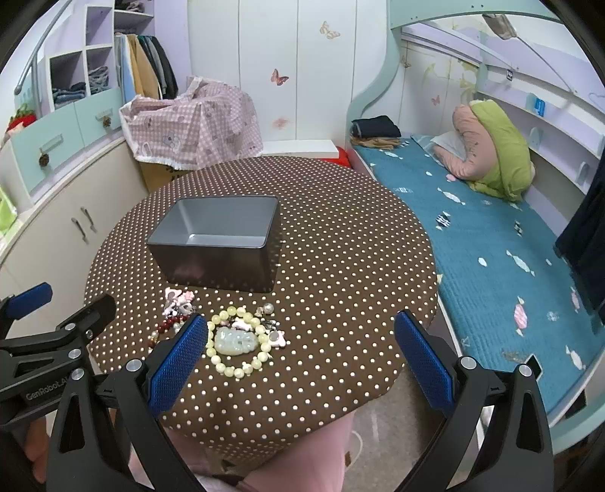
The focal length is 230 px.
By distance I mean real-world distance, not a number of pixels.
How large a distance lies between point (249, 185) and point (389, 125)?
135.2 centimetres

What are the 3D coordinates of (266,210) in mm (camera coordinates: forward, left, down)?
(292, 40, -52)

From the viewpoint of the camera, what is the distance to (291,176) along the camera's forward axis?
46.4cm

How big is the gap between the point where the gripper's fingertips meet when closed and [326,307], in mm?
121

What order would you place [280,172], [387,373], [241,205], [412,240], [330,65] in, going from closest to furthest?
[387,373] → [241,205] → [412,240] → [280,172] → [330,65]

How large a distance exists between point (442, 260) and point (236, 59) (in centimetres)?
171.0

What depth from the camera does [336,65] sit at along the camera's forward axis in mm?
1236

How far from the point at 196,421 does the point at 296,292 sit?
6.87 inches

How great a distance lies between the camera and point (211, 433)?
0.146 m

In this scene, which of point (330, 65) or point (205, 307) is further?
point (330, 65)

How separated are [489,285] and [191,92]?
188.4 centimetres

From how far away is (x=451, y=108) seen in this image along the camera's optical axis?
4.393 feet

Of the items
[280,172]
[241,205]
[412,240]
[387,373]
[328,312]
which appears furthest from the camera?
[280,172]

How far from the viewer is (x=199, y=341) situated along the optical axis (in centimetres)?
9.9

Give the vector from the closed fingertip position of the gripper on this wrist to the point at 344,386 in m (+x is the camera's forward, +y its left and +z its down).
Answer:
(0.051, -0.040, 0.083)

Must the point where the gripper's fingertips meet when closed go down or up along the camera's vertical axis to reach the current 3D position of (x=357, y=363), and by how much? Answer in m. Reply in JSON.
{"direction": "down", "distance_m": 0.067}

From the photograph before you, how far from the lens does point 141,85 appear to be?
0.824 m

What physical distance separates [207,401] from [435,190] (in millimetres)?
1241

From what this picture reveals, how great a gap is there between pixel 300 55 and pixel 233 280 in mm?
1668

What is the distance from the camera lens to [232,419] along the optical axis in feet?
0.517

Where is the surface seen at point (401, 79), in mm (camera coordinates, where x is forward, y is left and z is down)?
(1261, -762, -1276)

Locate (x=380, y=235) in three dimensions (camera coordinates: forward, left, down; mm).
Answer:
(326, -120, -23)

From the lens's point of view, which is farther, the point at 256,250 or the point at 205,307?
the point at 205,307

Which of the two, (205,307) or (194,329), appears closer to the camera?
(194,329)

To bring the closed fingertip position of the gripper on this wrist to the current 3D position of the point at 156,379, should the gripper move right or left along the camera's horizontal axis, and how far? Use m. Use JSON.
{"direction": "left", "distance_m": 0.048}

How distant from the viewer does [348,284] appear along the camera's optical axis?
0.869ft

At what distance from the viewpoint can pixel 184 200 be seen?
0.289 meters
